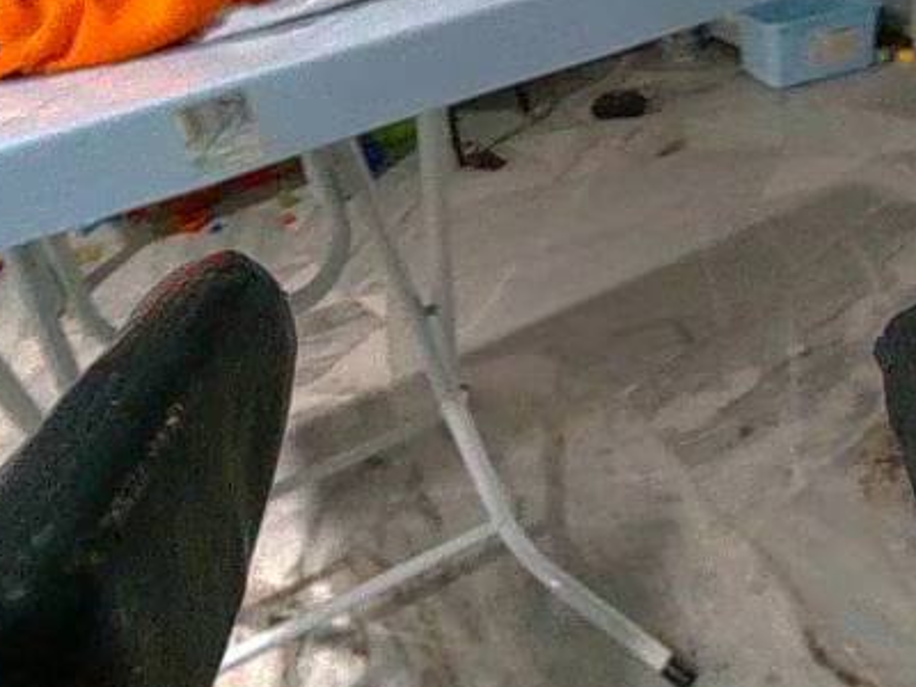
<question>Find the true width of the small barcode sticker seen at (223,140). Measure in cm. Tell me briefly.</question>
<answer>The real-world width of the small barcode sticker seen at (223,140) is close to 3.1 centimeters.</answer>
